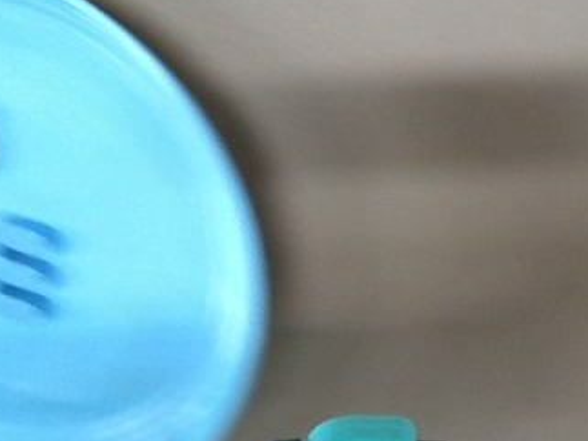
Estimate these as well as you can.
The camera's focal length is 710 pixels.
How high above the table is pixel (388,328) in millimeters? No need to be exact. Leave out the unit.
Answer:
0
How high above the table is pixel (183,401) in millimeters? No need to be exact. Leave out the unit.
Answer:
18
